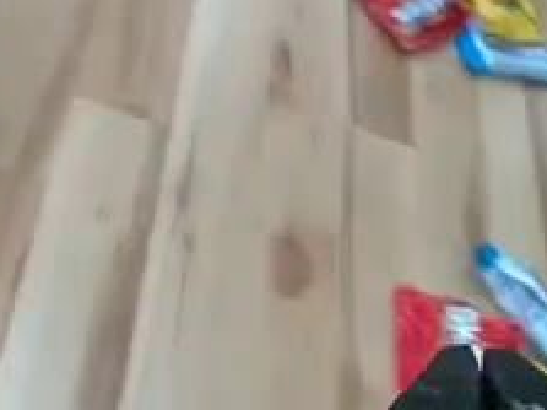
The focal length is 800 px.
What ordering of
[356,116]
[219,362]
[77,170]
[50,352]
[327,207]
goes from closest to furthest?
[50,352] < [219,362] < [77,170] < [327,207] < [356,116]

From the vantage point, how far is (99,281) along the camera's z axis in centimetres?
33.0

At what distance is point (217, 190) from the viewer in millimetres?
377

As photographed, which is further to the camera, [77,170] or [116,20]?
[116,20]

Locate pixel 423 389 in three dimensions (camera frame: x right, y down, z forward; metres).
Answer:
(0.017, 0.020, 0.086)

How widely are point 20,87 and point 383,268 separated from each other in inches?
7.17

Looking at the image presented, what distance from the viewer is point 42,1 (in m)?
0.40

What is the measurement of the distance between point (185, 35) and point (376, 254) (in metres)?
0.15

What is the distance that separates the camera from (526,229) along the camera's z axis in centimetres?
44.6

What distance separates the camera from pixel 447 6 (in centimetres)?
51.3

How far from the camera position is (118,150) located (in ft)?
1.21

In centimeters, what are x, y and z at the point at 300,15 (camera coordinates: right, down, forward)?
(1.7, -10.8, 46.9)

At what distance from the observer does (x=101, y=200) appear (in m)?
0.35

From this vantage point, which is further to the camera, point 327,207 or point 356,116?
point 356,116

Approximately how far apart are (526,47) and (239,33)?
214mm

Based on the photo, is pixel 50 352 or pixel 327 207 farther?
pixel 327 207

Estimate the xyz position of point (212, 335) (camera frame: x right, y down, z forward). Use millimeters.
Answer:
(-24, 54, 335)

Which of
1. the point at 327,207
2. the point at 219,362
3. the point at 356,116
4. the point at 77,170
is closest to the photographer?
the point at 219,362

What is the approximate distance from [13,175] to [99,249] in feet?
0.15

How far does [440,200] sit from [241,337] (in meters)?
0.15

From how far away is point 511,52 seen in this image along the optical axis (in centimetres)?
52.2

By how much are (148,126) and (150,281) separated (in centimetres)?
8.1

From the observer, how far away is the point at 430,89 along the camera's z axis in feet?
1.58
